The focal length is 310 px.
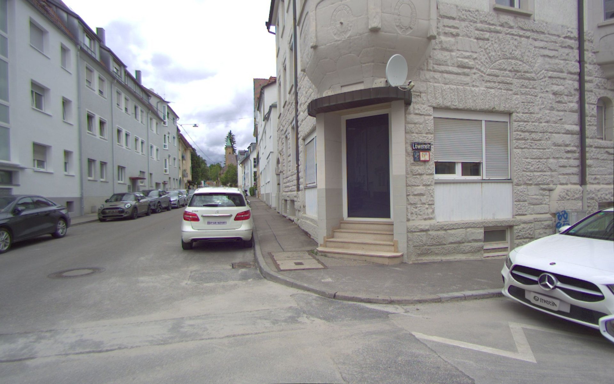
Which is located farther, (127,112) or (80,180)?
(127,112)

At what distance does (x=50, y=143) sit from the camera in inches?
630

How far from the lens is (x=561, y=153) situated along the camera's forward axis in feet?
26.0

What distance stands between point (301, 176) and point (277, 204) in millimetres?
5902

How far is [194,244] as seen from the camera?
8.62 meters

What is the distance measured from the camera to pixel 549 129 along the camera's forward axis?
780cm

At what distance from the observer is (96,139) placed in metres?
21.5

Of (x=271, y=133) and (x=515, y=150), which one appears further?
(x=271, y=133)

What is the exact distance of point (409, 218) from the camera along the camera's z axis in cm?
661

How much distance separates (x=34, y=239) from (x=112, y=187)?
1519 cm

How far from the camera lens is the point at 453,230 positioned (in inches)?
269

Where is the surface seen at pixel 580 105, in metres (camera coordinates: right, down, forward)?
(6.89, -2.16, 8.00)

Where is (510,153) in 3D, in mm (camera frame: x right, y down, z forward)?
(4763, -921, 7450)

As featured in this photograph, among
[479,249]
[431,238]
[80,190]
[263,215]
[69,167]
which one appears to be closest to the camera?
[431,238]

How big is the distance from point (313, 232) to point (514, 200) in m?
4.87

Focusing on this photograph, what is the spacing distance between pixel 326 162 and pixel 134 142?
2762 centimetres

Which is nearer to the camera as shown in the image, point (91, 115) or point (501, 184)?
point (501, 184)

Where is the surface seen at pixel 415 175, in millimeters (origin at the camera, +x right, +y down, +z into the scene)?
(2230, -371, 6629)

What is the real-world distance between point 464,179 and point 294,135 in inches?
234

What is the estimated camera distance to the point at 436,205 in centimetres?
689

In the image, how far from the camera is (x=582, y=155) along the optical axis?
8.18 m

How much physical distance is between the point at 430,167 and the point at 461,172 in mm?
1419

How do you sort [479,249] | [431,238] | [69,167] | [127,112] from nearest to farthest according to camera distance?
[431,238] → [479,249] → [69,167] → [127,112]
